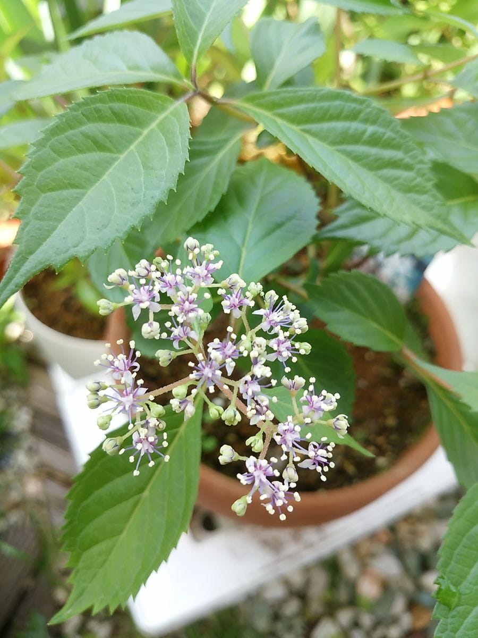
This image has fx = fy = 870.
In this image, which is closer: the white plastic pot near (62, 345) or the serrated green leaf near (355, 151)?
the serrated green leaf
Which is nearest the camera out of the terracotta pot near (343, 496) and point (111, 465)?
point (111, 465)
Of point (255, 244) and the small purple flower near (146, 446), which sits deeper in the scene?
point (255, 244)
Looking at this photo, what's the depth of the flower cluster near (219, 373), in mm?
about 272 millimetres
